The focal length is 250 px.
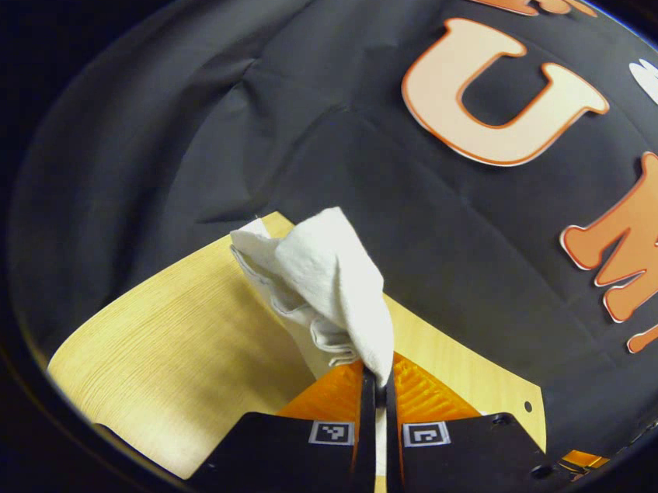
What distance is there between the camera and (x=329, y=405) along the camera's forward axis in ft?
0.255

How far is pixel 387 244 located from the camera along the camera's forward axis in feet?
1.709

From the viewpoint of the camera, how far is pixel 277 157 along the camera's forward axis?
0.487m

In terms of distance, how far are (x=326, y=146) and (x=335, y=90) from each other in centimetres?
13.9

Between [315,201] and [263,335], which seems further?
[315,201]

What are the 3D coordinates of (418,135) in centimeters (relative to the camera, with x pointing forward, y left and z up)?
(37.4, -14.8, 22.5)

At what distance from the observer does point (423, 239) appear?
0.466 m

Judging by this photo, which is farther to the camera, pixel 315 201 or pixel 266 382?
pixel 315 201

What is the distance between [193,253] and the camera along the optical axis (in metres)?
0.409

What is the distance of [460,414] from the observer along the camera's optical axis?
60mm

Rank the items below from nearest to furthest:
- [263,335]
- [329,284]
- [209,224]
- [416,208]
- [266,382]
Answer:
[329,284]
[266,382]
[263,335]
[416,208]
[209,224]

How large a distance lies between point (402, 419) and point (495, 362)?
0.756m

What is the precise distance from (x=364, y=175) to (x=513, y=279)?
1.282 feet

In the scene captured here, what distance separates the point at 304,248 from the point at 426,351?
529 millimetres

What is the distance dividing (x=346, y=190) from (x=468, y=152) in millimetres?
261

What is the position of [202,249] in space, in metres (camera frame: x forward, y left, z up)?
(0.426, 0.243, -0.006)

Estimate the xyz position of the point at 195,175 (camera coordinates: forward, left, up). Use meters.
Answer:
(0.446, 0.290, 0.165)

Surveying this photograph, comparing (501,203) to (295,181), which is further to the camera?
(295,181)

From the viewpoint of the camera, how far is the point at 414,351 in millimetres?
488

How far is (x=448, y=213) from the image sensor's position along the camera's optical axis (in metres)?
0.407

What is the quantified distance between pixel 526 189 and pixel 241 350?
54.0cm

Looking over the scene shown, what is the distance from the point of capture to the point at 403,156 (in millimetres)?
406

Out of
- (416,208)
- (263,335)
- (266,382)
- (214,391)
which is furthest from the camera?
(416,208)
